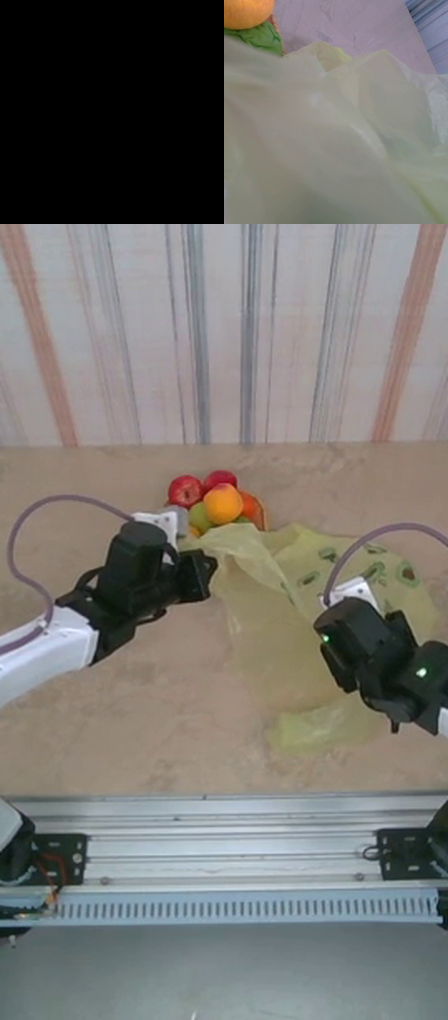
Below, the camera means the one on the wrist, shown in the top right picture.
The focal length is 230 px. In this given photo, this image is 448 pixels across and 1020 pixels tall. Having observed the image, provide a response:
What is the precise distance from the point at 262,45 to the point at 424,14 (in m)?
0.635

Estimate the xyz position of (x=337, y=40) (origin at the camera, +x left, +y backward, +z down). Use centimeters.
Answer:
(-0.4, -40.7, -13.0)

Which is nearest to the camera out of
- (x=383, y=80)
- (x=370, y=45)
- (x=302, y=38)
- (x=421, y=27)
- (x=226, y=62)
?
(x=226, y=62)

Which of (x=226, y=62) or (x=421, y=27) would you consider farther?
(x=421, y=27)

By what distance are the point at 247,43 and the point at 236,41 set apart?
0.039ft

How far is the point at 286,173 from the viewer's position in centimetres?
25.1

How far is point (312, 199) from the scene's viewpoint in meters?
0.255

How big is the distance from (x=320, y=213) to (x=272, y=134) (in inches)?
3.97

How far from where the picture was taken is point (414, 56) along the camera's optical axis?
573 mm

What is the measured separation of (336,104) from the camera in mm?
334

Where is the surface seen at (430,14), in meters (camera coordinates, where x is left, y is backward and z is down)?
(-0.280, -0.682, -0.291)

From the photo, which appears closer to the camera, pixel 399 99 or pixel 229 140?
pixel 229 140

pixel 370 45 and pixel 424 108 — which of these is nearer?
pixel 424 108

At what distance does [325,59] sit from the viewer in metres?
0.365

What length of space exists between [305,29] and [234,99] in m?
0.185

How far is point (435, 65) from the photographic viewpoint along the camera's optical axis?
27.19 inches

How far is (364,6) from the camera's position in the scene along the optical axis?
512 mm

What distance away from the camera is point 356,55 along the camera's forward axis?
16.70 inches

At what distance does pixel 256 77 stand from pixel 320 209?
164mm

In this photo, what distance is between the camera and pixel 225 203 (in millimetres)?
211

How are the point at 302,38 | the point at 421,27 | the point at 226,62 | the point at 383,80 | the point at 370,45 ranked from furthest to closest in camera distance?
the point at 421,27, the point at 370,45, the point at 383,80, the point at 302,38, the point at 226,62

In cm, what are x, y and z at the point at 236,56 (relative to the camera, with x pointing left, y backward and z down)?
(10.2, -22.4, -5.7)
